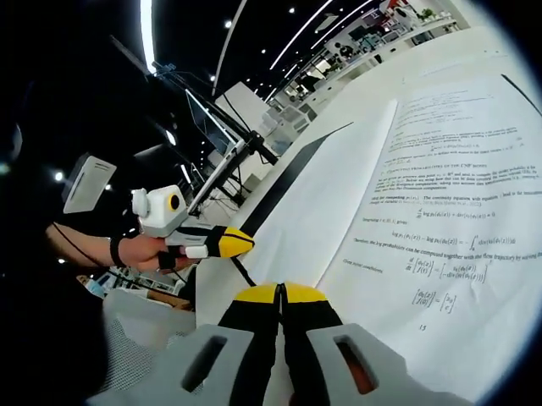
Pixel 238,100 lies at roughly 4002 mm from the camera.
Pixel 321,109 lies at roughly 2469 mm from the camera.
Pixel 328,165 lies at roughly 246 mm from the camera.
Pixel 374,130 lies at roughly 195 mm from the camera.
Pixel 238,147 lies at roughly 465 mm from the camera.
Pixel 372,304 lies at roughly 71 mm from the camera.
